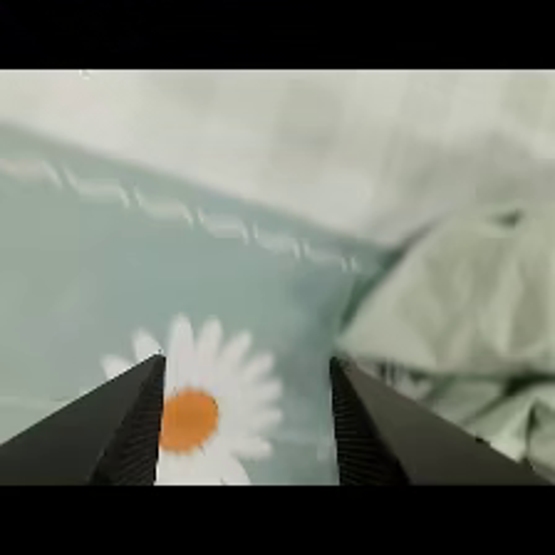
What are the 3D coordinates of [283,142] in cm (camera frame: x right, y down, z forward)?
(1.4, -8.0, 32.9)

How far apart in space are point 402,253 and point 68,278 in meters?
0.20

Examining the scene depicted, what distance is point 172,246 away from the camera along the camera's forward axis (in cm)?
30.5

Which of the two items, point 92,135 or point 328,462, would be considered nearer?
point 92,135

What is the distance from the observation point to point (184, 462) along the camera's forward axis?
0.32 meters

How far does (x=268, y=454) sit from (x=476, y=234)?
0.663 ft

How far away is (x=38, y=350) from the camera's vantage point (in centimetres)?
27.9

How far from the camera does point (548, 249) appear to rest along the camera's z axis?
0.44 metres

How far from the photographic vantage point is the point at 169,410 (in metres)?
0.31

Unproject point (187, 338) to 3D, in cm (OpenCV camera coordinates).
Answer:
(-3.7, 2.7, 31.3)

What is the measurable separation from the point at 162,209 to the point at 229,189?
39mm

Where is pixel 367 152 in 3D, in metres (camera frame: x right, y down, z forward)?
(0.065, -0.080, 0.354)

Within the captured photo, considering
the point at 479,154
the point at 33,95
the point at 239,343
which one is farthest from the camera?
the point at 479,154

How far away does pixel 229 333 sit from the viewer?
32.5 centimetres

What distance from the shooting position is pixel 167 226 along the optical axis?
0.994 feet

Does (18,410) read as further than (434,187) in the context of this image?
No

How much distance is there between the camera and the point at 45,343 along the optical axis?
28.0cm

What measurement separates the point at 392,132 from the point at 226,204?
0.12 metres

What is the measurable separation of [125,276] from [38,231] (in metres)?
0.05

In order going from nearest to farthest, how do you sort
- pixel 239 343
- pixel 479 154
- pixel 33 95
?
pixel 33 95, pixel 239 343, pixel 479 154

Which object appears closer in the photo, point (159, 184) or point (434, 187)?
point (159, 184)

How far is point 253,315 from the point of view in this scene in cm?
33.1

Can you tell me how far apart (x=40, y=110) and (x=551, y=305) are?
0.38 meters
